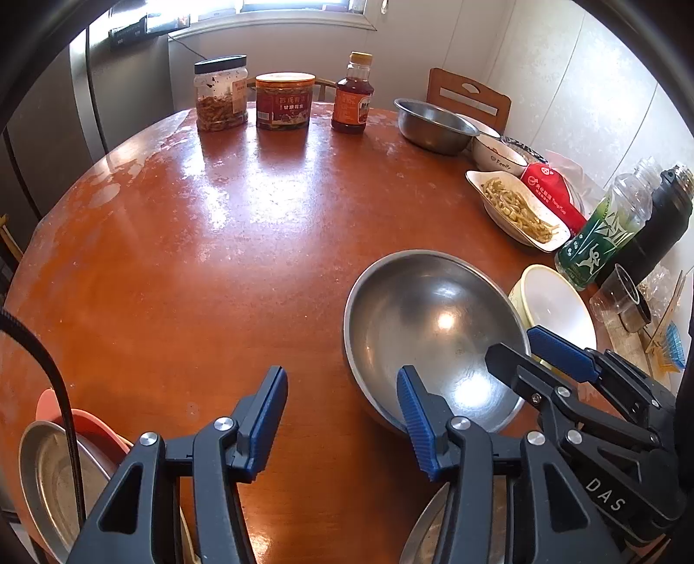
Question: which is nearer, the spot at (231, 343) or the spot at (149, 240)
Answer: the spot at (231, 343)

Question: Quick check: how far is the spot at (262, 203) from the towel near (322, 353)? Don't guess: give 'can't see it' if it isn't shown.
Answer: can't see it

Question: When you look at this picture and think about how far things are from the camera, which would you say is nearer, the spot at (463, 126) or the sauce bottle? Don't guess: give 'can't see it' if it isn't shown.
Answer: the sauce bottle

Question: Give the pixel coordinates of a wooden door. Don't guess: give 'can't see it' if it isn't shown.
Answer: can't see it

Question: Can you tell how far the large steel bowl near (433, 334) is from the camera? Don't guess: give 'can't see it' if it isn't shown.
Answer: 16.0 centimeters

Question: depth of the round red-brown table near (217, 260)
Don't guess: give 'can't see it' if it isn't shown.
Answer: 21.1 centimeters

